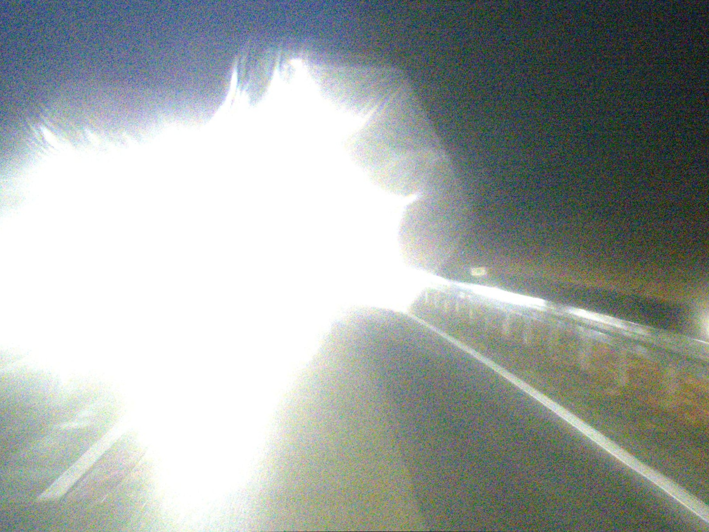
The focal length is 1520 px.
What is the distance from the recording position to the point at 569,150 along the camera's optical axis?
40.6 m

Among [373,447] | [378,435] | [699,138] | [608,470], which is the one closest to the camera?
[608,470]

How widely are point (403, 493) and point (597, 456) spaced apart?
2.27 m

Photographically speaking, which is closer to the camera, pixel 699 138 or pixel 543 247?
pixel 699 138

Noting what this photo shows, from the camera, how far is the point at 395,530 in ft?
25.9

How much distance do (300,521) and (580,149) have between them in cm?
3370

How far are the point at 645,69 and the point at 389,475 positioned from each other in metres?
22.3

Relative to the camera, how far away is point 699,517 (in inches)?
330

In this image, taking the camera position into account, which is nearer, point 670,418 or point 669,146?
point 670,418

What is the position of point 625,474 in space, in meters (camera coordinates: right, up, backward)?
(1.80, -1.37, -10.03)

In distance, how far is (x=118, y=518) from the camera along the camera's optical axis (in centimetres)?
812

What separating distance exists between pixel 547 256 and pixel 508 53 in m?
15.7

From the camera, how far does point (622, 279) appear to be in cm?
2214

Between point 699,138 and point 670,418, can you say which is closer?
point 670,418

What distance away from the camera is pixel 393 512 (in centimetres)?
833

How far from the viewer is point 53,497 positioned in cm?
885

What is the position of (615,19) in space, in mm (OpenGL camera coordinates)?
(5354, 5020, -31110)

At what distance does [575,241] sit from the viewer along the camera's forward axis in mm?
29833

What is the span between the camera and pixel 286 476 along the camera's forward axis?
9623 mm

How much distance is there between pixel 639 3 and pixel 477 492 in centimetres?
2321

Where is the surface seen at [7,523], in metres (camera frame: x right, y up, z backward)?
(-1.83, -1.35, -8.05)

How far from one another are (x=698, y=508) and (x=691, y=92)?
2096cm

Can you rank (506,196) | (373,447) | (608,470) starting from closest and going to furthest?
1. (608,470)
2. (373,447)
3. (506,196)
